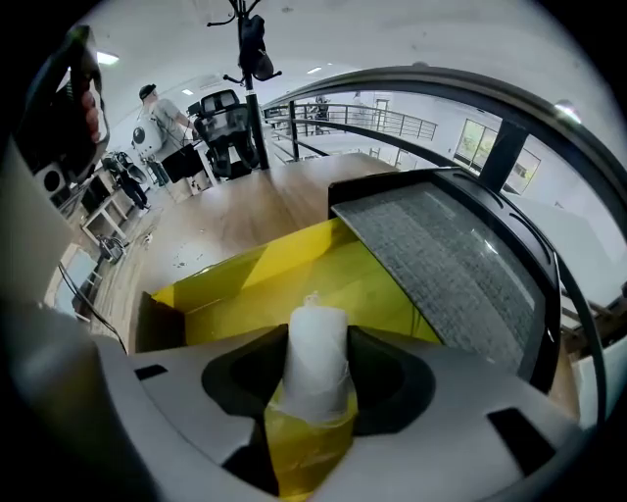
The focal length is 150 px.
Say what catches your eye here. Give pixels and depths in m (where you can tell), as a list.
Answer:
- open yellow box (245, 285)
- coat stand (257, 127): 0.562 m
- person (158, 115)

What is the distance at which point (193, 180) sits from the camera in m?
1.452

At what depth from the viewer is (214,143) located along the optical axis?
3.257 feet

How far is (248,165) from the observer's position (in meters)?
1.203

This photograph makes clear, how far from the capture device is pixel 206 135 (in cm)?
92.2

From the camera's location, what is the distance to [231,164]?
1.138 meters
